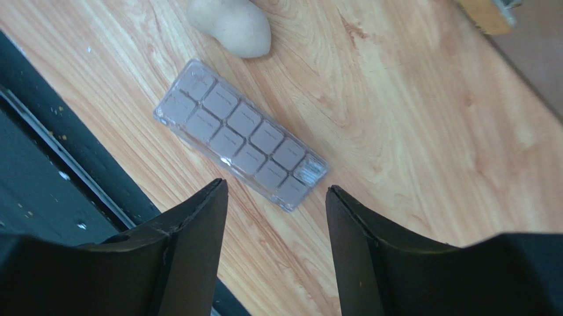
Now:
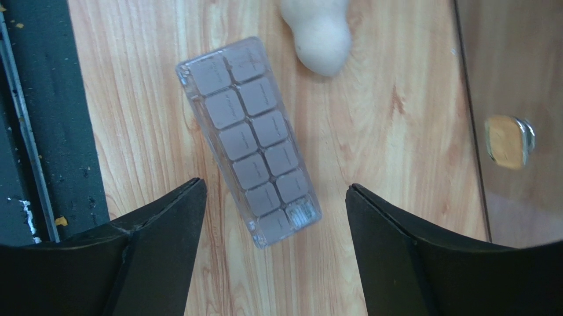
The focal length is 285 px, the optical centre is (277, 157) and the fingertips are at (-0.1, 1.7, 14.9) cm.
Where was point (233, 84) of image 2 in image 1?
[197, 104]
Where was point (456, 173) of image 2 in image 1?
[464, 59]
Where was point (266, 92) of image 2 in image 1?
[224, 96]
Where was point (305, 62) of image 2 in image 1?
[237, 56]
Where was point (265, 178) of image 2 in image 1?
[262, 159]
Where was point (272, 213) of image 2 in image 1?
[283, 182]
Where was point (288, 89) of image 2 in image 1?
[244, 79]
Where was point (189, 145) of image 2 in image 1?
[198, 161]
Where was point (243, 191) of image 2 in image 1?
[252, 177]
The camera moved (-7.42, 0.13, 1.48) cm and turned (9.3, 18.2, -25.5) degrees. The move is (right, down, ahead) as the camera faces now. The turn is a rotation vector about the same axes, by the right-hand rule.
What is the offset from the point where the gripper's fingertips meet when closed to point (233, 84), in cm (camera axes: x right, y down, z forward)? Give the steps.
In image 1: (197, 104)
Lens distortion: small
With the camera's turn undone = (197, 104) rotated by (-9.3, -18.2, 25.5) degrees = (119, 92)
Disparity in x = 119 - 233 = -114 px
Pixels from centre = 119 - 277 = -158 px
Depth = (focal length * move right - pixels from centre * move ahead) / disparity = (285 * (-7.42) - (-158) * 1.48) / (-114) = (-2114.7 - (-233.84)) / (-114) = -1880.86 / (-114) = 16.5 cm
Right of the camera = (x - centre x) * depth / focal length = (233 - 277) * 16.5 / 285 = -2.5 cm
Down from the camera = (y - centre y) * depth / focal length = (84 - 157) * 16.5 / 285 = -4.2 cm
Offset = (right, down, depth) - fingertips = (-2.5, -4.2, 16.5) - (-0.1, 1.7, 14.9) = (-2.4, -5.9, 1.6) cm
Between the fingers? no
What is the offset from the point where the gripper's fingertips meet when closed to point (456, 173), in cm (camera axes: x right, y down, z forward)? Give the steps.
In image 1: (464, 59)
Lens distortion: small
With the camera's turn undone = (464, 59) rotated by (-9.3, -18.2, 25.5) degrees = (364, 174)
Disparity in x = 364 - 456 = -92 px
Pixels from centre = 364 - 277 = 87 px
Depth = (focal length * move right - pixels from centre * move ahead) / disparity = (285 * (-7.42) - 87 * 1.48) / (-92) = (-2114.7 - 128.76) / (-92) = -2243.46 / (-92) = 24.4 cm
Right of the camera ~ 15.6 cm
Down from the camera ~ 1.4 cm
Offset = (right, down, depth) - fingertips = (15.6, 1.4, 24.4) - (-0.1, 1.7, 14.9) = (15.7, -0.3, 9.5) cm
Between the fingers? no
